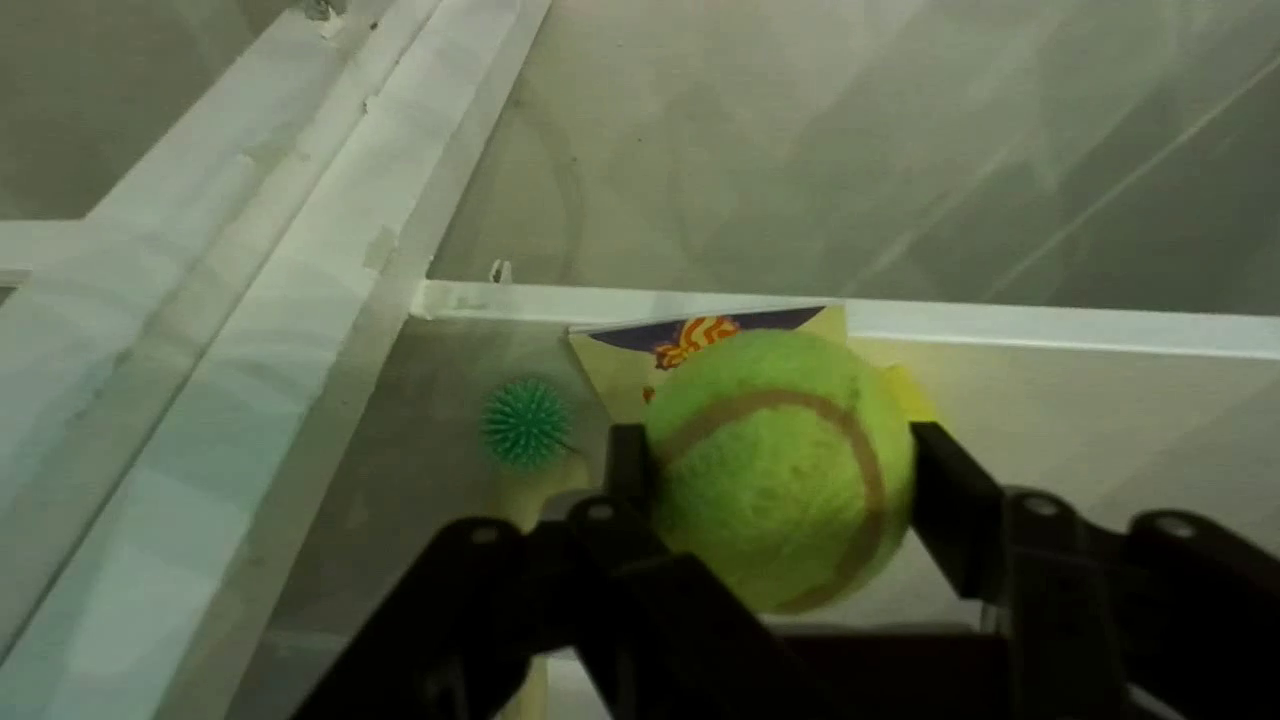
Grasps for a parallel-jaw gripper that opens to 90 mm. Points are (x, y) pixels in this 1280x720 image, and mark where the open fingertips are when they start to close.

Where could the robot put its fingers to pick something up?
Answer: [[464, 414], [603, 414]]

